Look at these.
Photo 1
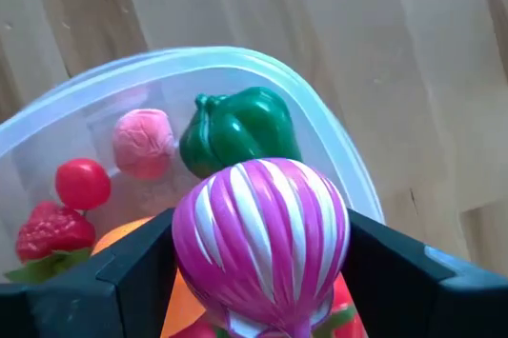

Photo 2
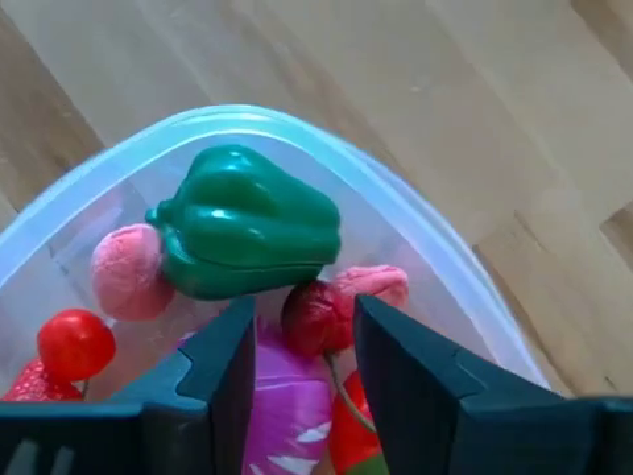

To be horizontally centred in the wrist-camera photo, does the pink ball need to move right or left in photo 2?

right

